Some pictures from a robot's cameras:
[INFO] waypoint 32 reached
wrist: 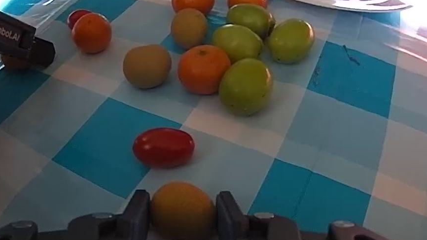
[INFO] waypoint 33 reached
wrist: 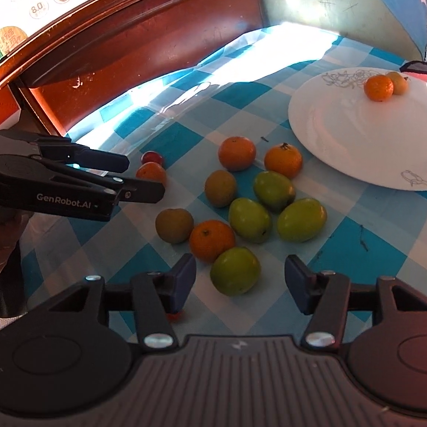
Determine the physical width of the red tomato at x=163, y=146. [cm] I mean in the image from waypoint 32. Close to 2.1 centimeters.
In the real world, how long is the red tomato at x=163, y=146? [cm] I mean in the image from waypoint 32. Looks like 3.2 centimeters.
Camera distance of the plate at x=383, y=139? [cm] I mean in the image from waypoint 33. It's about 22.6 centimeters away.
